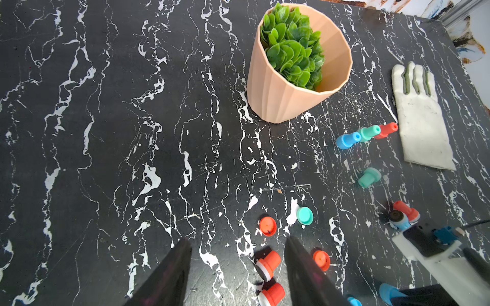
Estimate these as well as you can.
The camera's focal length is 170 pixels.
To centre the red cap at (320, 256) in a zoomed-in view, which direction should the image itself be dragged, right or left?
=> left
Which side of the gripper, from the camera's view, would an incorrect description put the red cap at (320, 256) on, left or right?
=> left
